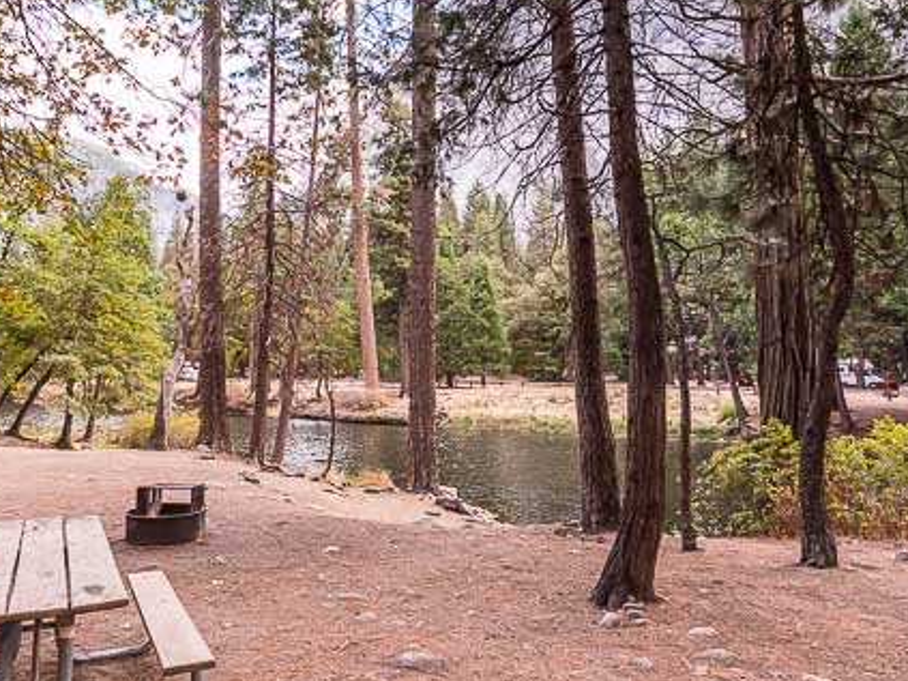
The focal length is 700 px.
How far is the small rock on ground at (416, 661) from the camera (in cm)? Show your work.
Endpoints: (393, 659), (446, 663)
Physical size ≈ 22.6 cm
Apparent size = sqrt((446 - 393)^2 + (663 - 659)^2) = 53 px
Distance from the camera = focal length * physical size / apparent size = 700 * 22.6 / 53 = 298.5 cm
